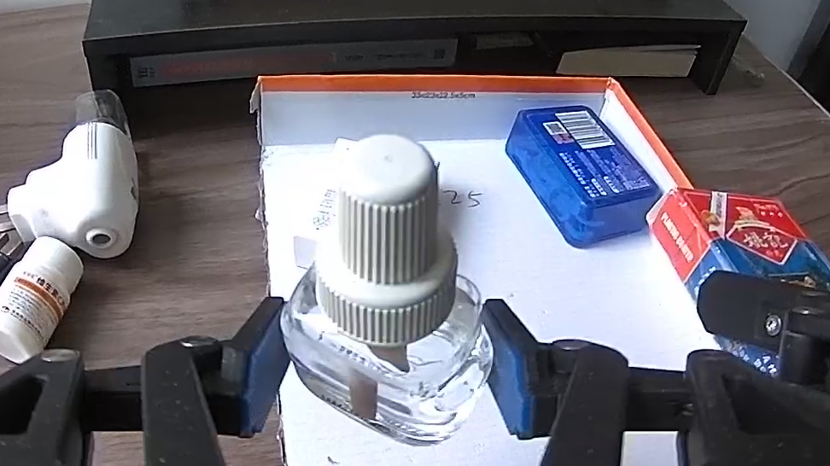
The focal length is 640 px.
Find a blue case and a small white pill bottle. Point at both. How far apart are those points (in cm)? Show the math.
Blue case: pixel (581, 174), depth ≈ 34.6 cm
Small white pill bottle: pixel (35, 298), depth ≈ 24.9 cm
Difference in the image plane ≈ 27.1 cm
Depth difference = 34.6 − 24.9 = 9.7 cm
Distance = √(difference in the image plane² + depth difference²) = √(27.1² + 9.7²) = 28.8 cm
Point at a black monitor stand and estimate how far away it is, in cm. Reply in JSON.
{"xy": [415, 29], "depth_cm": 38.3}
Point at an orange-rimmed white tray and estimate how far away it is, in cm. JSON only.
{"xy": [634, 123], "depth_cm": 38.0}
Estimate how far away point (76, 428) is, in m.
0.078
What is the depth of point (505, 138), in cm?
41.0
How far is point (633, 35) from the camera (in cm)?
46.9
